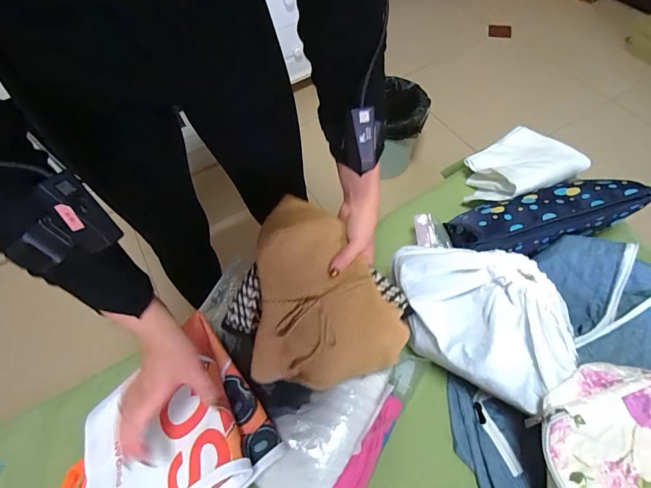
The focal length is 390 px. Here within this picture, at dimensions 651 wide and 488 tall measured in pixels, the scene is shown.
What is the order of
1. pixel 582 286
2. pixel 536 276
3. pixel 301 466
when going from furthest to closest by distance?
pixel 582 286 → pixel 301 466 → pixel 536 276

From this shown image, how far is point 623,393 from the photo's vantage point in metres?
0.433

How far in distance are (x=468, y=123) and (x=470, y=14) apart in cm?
56.9

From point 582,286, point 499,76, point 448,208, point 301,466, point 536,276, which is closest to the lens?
point 536,276

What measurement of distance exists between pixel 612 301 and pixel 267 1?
0.668m

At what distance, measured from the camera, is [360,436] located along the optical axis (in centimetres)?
52.3

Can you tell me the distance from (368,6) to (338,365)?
41.5cm

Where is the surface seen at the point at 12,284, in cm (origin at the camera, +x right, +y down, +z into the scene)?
(-106.0, 13.9, 132.9)

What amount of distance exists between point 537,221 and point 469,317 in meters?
0.198

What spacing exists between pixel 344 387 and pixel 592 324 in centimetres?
39.3

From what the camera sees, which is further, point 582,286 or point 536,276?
point 582,286

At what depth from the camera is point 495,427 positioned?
541 mm

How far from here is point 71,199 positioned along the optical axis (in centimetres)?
32.1

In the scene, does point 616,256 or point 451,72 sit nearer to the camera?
point 616,256

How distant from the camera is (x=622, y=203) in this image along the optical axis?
1.858 ft

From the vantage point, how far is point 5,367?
1.232m

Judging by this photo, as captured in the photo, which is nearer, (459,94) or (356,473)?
(356,473)

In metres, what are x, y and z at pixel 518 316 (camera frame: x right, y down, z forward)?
(0.229, 0.086, 0.455)

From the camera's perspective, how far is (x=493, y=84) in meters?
2.045

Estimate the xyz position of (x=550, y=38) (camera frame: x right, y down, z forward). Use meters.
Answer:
(1.116, -1.020, 1.902)

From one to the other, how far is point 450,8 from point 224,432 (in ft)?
7.641

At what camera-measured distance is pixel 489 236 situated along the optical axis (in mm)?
576

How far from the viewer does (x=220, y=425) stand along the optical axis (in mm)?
456
